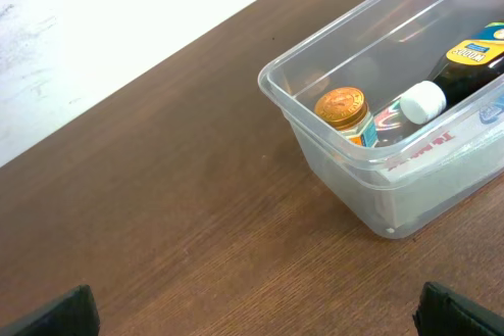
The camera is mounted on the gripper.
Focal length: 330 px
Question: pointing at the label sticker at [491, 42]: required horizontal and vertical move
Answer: right by 18.3 centimeters and up by 5.9 centimeters

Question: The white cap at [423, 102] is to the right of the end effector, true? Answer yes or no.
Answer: yes

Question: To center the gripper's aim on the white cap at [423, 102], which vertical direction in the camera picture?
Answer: up

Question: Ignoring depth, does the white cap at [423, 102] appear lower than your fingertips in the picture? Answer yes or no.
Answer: no

